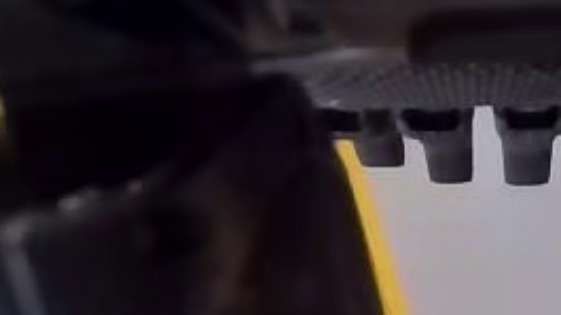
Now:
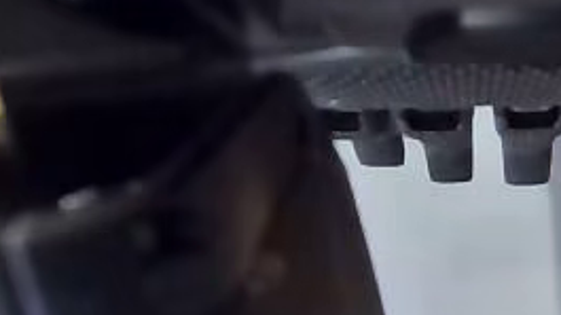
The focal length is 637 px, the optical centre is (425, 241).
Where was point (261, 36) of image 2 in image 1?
on the gripper
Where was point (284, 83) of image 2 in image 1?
on the gripper
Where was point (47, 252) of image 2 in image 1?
on the gripper
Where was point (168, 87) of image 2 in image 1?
on the gripper
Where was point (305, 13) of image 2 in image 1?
on the gripper
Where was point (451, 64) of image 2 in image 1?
on the gripper
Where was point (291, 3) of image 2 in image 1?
on the gripper
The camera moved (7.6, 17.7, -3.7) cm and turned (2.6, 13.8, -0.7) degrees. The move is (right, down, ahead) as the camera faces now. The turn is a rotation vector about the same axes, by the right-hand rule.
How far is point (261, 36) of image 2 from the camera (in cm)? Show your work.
Same point in image 1: it moves with the camera, so can't triangulate
Depth ≈ 6.5 cm
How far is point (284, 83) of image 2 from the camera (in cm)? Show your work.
Same point in image 1: it moves with the camera, so can't triangulate
Depth ≈ 6.5 cm
